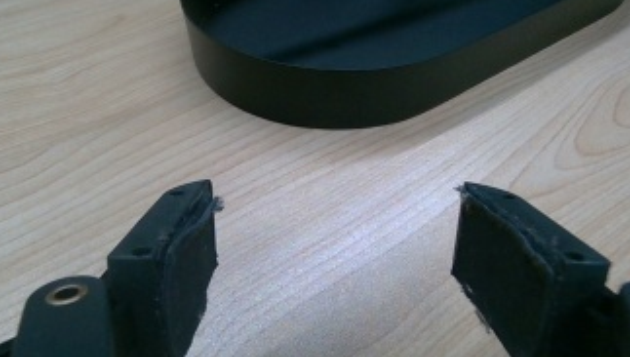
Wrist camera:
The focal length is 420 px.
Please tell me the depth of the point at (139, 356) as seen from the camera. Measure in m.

Approximately 0.072 metres.

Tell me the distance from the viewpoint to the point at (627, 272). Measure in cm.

Around 14.3 centimetres.

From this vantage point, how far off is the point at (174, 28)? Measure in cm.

24.2 centimetres or so.

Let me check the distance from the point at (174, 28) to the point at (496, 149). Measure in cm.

~18.4 centimetres

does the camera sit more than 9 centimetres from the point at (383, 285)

Yes

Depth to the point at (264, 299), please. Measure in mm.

About 134 millimetres.

